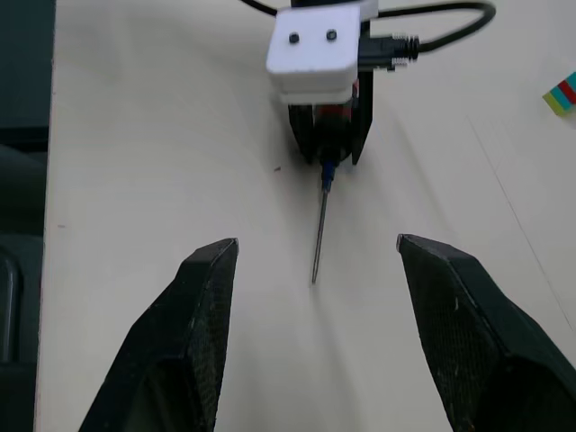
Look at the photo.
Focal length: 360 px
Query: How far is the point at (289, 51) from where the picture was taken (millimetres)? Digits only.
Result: 173
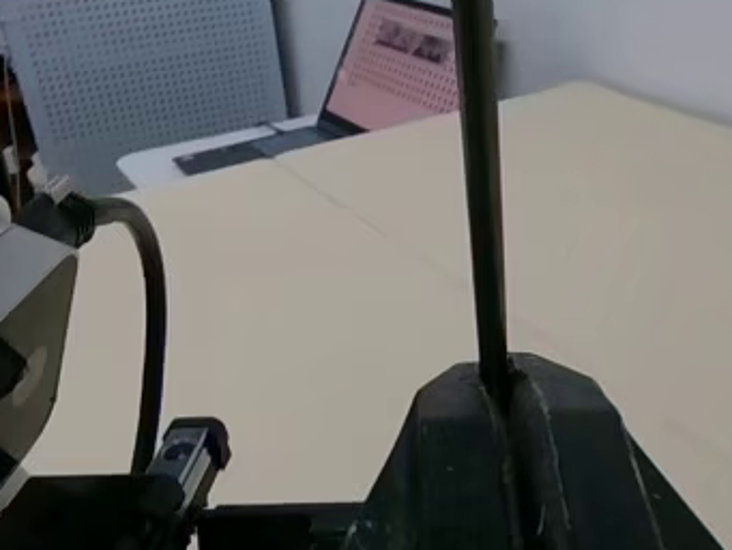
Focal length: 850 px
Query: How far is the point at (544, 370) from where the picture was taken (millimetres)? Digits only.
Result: 84
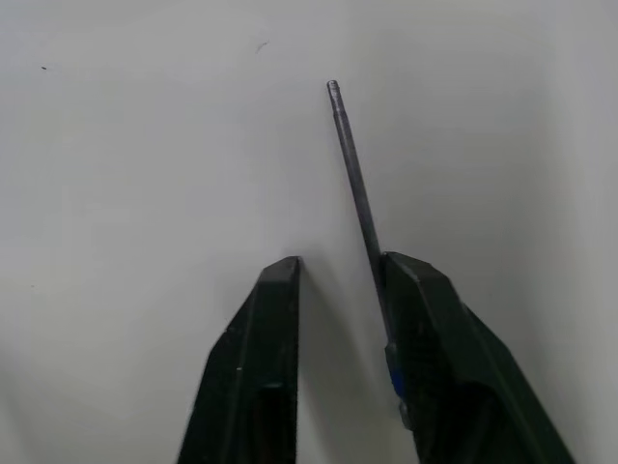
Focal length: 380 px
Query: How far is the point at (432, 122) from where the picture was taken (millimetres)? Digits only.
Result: 96
